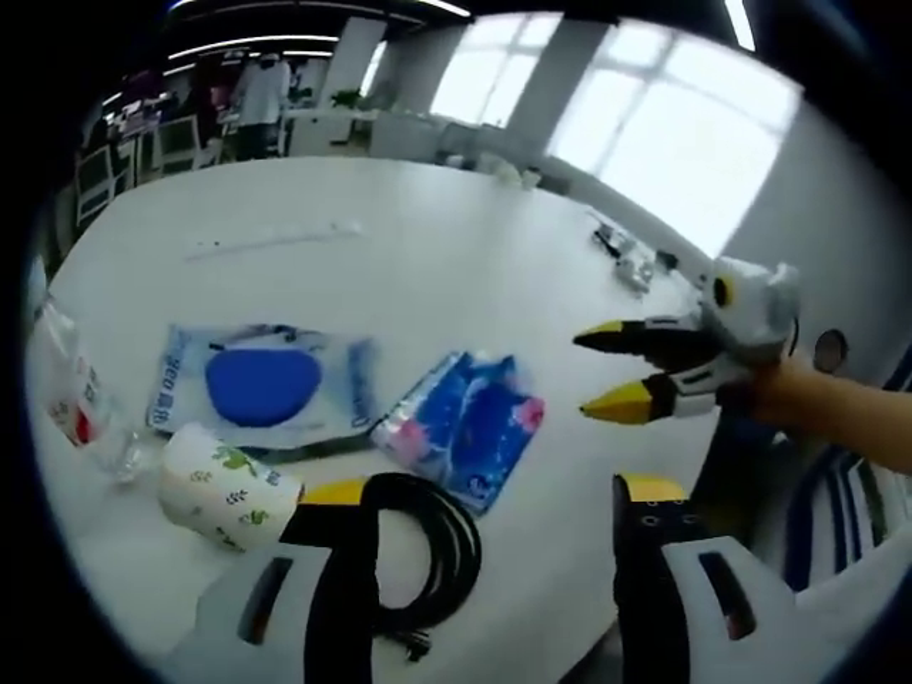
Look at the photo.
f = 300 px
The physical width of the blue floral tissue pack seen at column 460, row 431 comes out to 111 mm.
